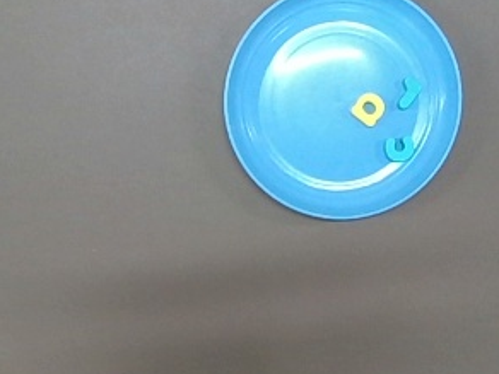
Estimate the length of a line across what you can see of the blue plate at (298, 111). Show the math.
True span ≈ 19.8 cm
Edges: (224, 100), (462, 100)
Apparent span = 462 − 224 = 238 px
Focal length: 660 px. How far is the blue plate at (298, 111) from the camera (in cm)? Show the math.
Depth = focal length × true span ÷ apparent span = 660 × 19.8 ÷ 238 = 54.9 cm
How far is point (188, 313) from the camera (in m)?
0.588
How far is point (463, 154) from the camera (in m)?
0.576
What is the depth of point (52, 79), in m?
0.568
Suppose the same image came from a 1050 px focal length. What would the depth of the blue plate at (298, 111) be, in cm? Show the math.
Depth = focal length × true span ÷ apparent span = 1050 × 19.8 ÷ 238 = 87.4 cm
